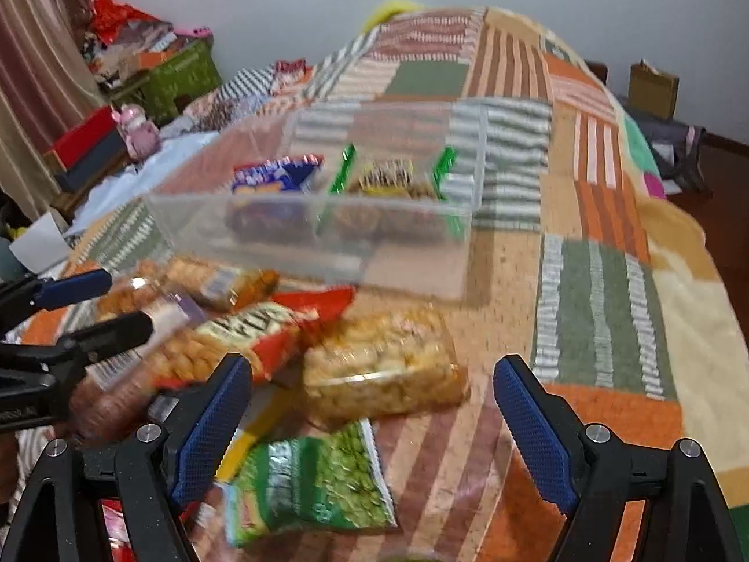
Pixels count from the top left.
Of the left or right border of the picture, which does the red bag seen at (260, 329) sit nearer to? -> left
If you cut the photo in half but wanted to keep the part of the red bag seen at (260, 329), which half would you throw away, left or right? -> right
